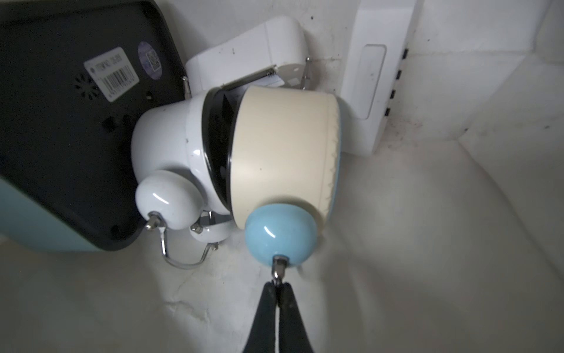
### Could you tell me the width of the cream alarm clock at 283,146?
52 mm

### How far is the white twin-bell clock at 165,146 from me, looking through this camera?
109 mm

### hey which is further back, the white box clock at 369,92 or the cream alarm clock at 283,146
the white box clock

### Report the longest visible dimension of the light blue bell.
34 mm

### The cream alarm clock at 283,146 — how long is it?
80 mm

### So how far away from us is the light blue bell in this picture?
87 mm

